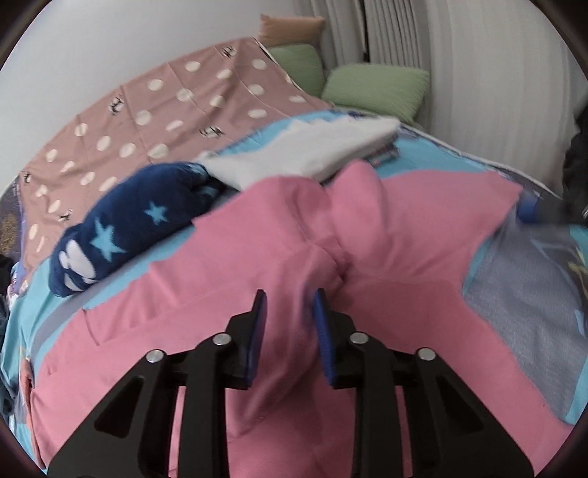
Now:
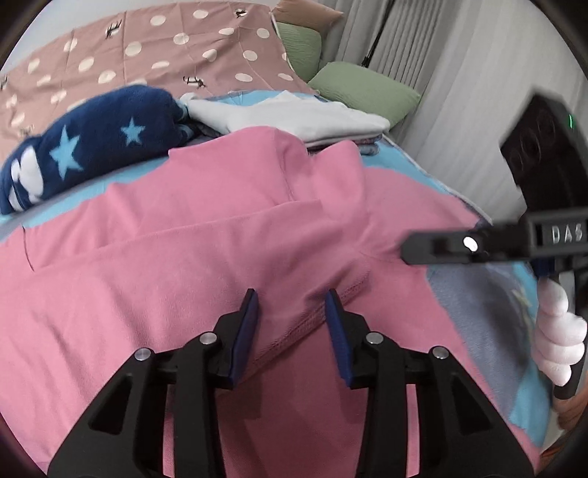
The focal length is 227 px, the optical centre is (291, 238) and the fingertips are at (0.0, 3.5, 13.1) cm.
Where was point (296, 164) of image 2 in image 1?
[311, 202]
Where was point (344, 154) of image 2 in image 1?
[356, 177]
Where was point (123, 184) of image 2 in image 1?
[161, 262]
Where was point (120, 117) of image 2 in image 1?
[141, 202]
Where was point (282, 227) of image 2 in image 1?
[297, 275]
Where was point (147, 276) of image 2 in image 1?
[188, 338]
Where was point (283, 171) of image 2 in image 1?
[296, 217]
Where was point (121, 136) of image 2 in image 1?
[147, 218]
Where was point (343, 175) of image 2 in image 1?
[359, 200]
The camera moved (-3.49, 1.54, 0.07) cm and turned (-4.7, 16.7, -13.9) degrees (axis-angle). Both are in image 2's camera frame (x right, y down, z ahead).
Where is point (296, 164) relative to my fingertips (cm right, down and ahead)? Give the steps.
In image 1: (311, 202)
Lens distortion: small
With the camera's turn undone = (311, 202) rotated by (4.7, -16.7, 13.9) degrees = (255, 180)
Disparity in x = 255 - 296 = -41 px
Pixels from centre = 255 - 291 = -36 px
Depth = (focal length * move right - pixels from centre * move ahead) / disparity = (227 * (-3.49) - (-36) * 0.07) / (-41) = (-792.23 - (-2.52)) / (-41) = -789.71 / (-41) = 19.3 cm
Right of the camera ≈ 0.4 cm
Down from the camera ≈ -6.5 cm
From the fingertips = (right, down, depth) - fingertips = (0.4, -6.5, 19.3) - (0.0, 3.5, 13.1) = (0.4, -10.0, 6.2) cm
Between the fingers? no
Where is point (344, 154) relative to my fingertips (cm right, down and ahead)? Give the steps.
In image 1: (356, 177)
Lens distortion: small
With the camera's turn undone = (356, 177) rotated by (4.7, -16.7, 13.9) degrees = (304, 169)
Disparity in x = 304 - 344 = -40 px
Pixels from centre = 304 - 291 = 13 px
Depth = (focal length * move right - pixels from centre * move ahead) / disparity = (227 * (-3.49) - 13 * 0.07) / (-40) = (-792.23 - 0.91) / (-40) = -793.14 / (-40) = 19.8 cm
Right of the camera ≈ 5.0 cm
Down from the camera ≈ -7.9 cm
From the fingertips = (right, down, depth) - fingertips = (5.0, -7.9, 19.8) - (0.0, 3.5, 13.1) = (5.0, -11.4, 6.7) cm
Between the fingers? no
